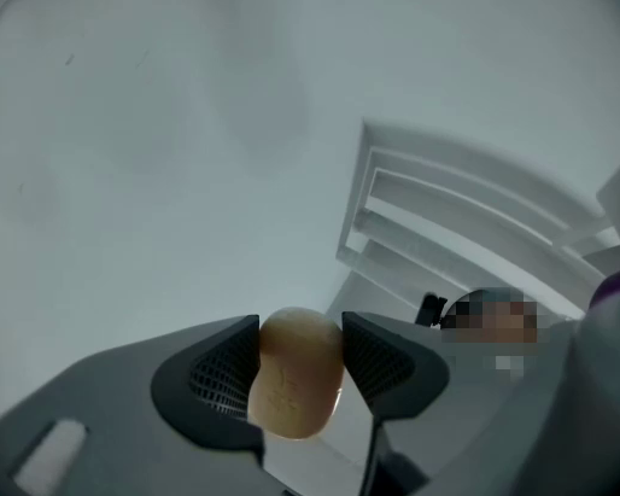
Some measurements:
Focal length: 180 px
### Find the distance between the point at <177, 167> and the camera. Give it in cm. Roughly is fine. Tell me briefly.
23 centimetres or so.

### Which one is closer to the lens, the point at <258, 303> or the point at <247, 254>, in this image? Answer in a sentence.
The point at <247, 254> is nearer.

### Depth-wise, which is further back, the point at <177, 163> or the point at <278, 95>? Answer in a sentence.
The point at <278, 95> is deeper.

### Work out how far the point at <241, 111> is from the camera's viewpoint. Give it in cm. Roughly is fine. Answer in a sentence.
The depth is 26 centimetres.

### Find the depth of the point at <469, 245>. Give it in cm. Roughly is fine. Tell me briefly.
72 centimetres.

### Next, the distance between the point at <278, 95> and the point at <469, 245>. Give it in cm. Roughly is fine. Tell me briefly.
About 99 centimetres apart.

